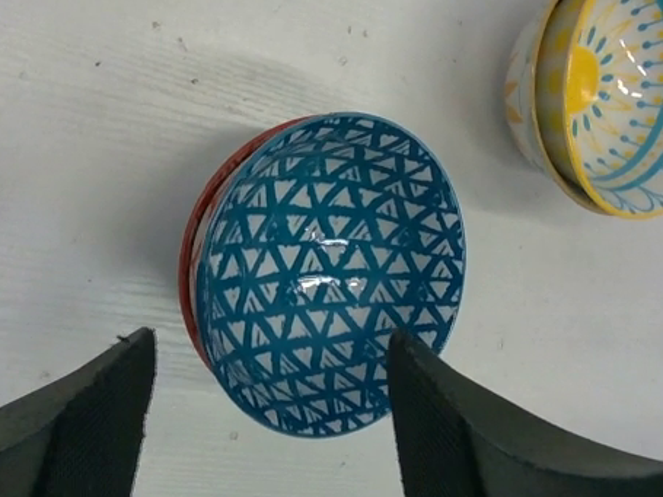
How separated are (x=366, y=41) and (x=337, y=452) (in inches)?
8.09

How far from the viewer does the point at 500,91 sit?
301 mm

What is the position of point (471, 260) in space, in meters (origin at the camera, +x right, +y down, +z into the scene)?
(0.075, 0.006, 0.311)

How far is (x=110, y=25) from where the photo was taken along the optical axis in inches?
8.74

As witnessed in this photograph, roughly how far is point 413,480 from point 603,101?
25.5 cm

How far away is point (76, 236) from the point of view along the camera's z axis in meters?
0.229

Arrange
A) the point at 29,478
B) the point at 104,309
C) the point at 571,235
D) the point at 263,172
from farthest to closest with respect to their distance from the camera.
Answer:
the point at 571,235
the point at 104,309
the point at 263,172
the point at 29,478

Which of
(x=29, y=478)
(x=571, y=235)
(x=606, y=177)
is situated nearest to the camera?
(x=29, y=478)

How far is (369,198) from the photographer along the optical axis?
245mm

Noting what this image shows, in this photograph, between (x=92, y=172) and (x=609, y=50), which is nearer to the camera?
(x=92, y=172)

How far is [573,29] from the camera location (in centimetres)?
22.3

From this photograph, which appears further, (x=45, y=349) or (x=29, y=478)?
(x=45, y=349)

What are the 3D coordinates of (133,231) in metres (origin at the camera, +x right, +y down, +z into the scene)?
(-0.084, -0.007, 0.238)

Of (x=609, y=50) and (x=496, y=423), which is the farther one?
(x=609, y=50)

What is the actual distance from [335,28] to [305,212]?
86 mm

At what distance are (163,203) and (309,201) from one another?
2.46 inches

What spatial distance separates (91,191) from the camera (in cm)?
22.9

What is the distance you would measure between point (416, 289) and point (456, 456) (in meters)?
0.161

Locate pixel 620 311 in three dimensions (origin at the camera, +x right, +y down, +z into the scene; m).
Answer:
(0.180, 0.039, 0.363)

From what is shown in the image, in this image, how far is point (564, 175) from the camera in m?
0.252

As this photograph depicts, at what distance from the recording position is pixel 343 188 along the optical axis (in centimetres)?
24.3

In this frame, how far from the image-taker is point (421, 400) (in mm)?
108

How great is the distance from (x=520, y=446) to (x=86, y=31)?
0.218 m
